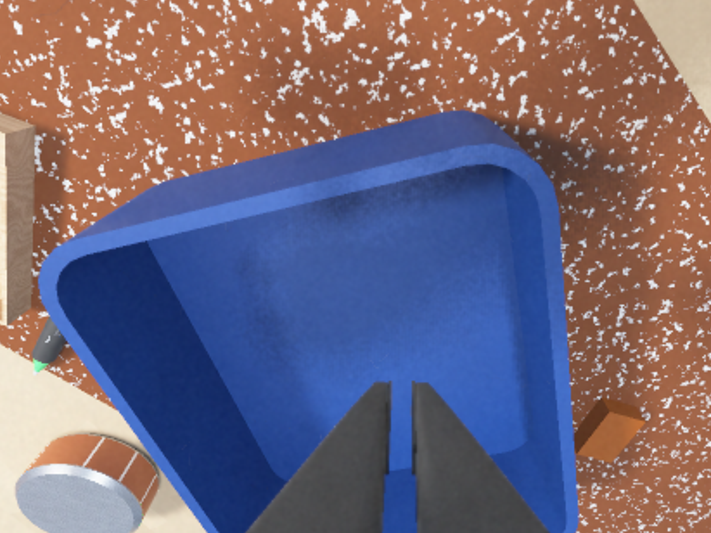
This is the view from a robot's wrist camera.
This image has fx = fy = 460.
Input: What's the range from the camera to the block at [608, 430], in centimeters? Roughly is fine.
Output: Close to 29 cm.
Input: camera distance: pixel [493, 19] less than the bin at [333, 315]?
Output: yep
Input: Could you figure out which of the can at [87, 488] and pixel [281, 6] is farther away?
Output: The can at [87, 488], it's more distant.
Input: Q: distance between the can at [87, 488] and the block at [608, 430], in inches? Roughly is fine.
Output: 14 in
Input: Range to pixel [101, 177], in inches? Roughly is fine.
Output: It's about 10 in away.
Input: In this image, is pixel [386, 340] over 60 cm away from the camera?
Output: nope
